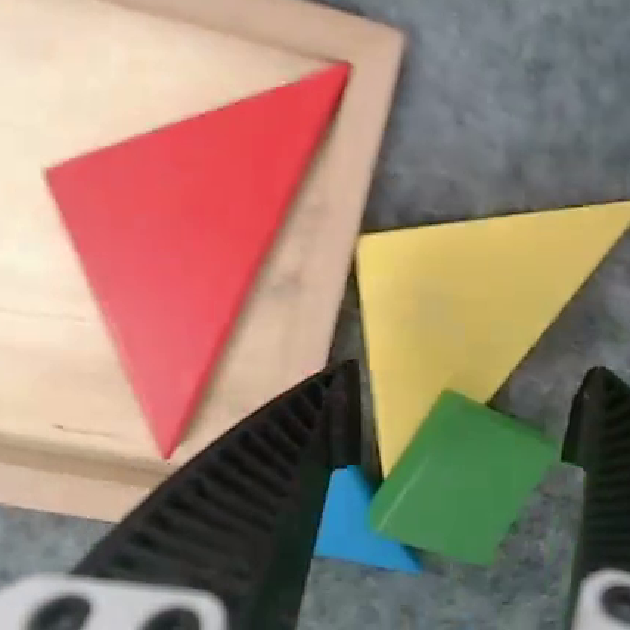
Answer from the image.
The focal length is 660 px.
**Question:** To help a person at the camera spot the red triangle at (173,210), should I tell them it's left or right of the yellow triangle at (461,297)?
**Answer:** left

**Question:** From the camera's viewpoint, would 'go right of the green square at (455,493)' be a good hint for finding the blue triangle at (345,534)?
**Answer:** no

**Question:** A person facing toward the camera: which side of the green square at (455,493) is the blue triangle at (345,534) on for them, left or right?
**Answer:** right

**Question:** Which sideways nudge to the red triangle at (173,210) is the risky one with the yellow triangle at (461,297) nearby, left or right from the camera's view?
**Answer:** right

